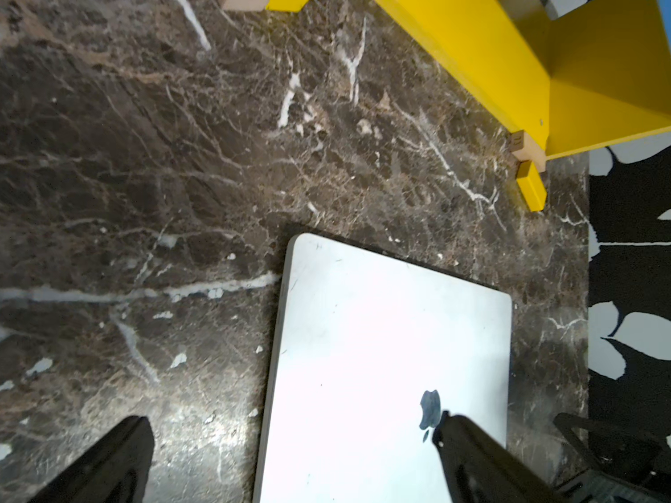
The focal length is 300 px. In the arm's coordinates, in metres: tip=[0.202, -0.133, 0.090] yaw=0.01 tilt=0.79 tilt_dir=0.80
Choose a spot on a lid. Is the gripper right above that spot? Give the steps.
Lid: at (374, 350)
Where the gripper would land: (209, 369)
Error right in the picture ≈ 0.114 m
Error up in the picture ≈ -0.003 m
Picture right, in the arm's axes = (cos(yaw), sin(yaw)) = (cos(0.01), sin(0.01)) = (1.000, 0.010)
Picture up, in the arm's axes = (-sin(yaw), cos(yaw)) = (-0.010, 1.000)
Move = error right * picture right + error up * picture up = 0.114 * (1.000, 0.010) + (-0.003) * (-0.010, 1.000) = (0.114, -0.002) m
Target = tip + move = (0.202, -0.133) + (0.114, -0.002) = (0.316, -0.135) m
Length of the move = sqrt(0.114^2 + (-0.002)^2) = 0.114 m
Lined up (within 0.02 m)? 0.114 >= 0.02, so no
